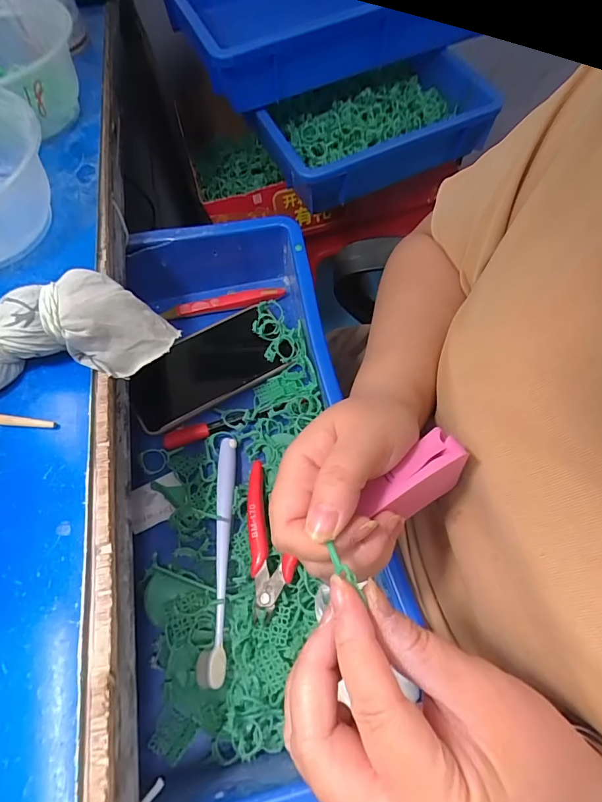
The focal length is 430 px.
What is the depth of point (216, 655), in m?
0.33
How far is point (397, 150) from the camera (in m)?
0.55
